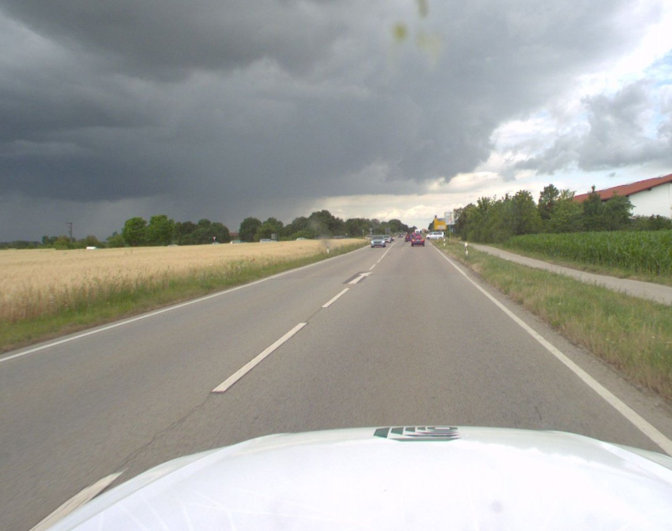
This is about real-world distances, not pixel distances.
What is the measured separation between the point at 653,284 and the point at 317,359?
1324 cm

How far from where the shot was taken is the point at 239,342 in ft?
26.2

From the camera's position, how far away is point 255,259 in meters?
27.0

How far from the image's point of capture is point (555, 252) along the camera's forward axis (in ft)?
106

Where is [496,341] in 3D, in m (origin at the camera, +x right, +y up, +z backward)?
(2.32, -1.07, -7.15)

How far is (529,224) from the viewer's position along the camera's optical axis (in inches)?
2303

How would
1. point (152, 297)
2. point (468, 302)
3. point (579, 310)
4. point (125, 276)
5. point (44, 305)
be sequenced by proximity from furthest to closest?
point (125, 276) → point (152, 297) → point (44, 305) → point (468, 302) → point (579, 310)

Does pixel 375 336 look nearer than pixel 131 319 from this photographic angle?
Yes

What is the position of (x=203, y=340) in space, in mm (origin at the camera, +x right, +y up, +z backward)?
(-1955, -1120, -8368)

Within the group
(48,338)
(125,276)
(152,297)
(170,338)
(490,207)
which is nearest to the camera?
(170,338)

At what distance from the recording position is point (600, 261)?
23.8m

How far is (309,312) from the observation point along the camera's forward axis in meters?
10.7

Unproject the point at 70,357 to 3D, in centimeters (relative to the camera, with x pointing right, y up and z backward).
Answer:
(-359, -123, -784)

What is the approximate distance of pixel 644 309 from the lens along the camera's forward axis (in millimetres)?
8752

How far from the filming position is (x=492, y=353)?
643 cm

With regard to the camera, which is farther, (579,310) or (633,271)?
(633,271)

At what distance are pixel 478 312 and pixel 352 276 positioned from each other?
387 inches

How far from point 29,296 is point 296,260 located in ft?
73.1

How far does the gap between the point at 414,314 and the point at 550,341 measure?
323 cm

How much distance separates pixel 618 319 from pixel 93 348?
778cm

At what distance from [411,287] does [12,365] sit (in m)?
9.78

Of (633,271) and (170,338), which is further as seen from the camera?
(633,271)

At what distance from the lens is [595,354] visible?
598 cm
